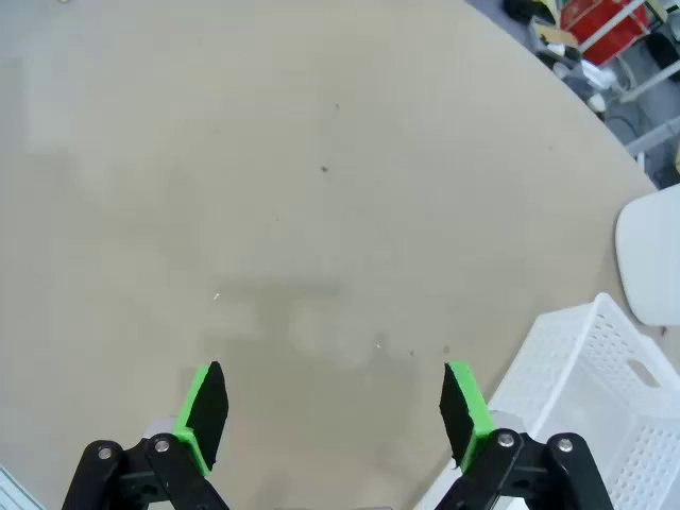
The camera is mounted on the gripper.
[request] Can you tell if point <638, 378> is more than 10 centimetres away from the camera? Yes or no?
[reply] Yes
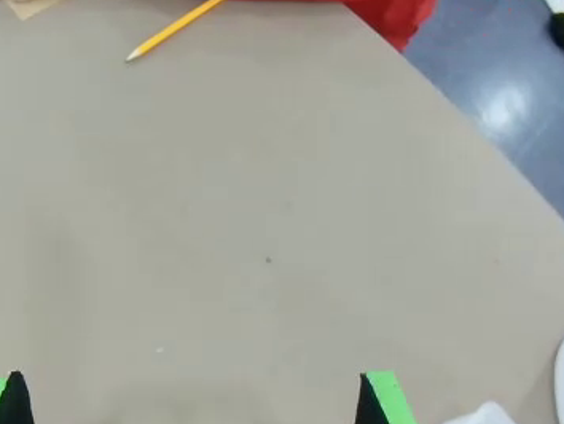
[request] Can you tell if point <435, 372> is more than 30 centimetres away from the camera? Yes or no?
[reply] Yes
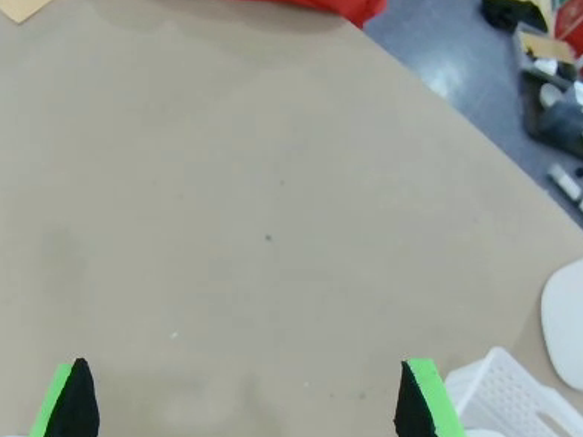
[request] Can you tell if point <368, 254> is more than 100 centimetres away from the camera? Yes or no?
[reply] No
